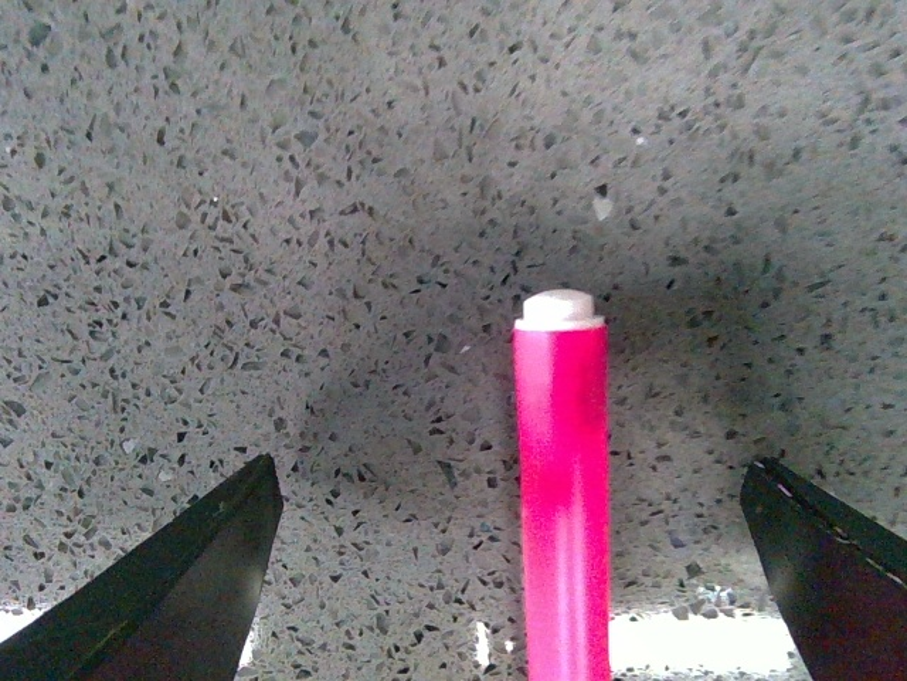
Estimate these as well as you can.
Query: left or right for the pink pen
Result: Right
